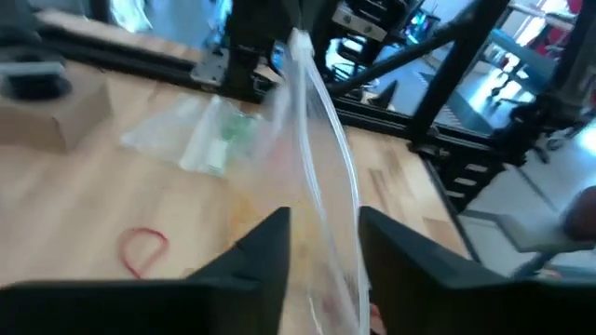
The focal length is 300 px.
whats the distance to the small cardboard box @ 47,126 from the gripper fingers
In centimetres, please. 37.2
